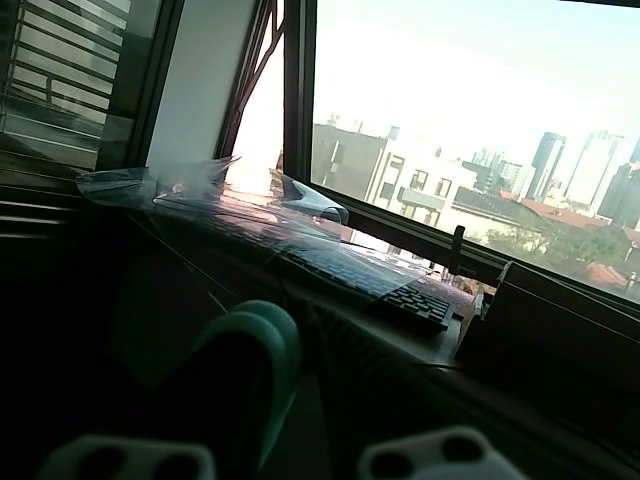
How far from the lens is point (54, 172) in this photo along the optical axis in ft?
2.264

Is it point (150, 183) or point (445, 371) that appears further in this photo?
point (150, 183)

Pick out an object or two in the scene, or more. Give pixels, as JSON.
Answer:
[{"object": "window", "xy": [470, 130]}, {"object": "keyboard", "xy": [370, 280]}]

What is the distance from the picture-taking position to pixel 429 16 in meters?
1.002

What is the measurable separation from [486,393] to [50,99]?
0.702 metres

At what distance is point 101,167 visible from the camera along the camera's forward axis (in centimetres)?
75.2

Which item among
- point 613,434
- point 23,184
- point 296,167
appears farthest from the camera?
point 296,167

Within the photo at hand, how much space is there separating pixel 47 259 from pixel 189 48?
0.427 meters

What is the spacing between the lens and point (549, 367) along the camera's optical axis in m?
0.495

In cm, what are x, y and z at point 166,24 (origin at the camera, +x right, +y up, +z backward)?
(-27.5, 35.7, -74.9)

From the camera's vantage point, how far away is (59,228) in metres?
0.721

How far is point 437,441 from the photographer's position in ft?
0.268

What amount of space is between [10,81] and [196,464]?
0.711 m

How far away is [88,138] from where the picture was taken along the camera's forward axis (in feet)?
2.347

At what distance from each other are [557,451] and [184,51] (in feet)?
2.627

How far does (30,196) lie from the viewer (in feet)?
2.197

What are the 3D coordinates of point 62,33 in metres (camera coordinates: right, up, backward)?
(-0.381, 0.292, -0.635)

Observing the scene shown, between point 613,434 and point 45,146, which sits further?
point 45,146
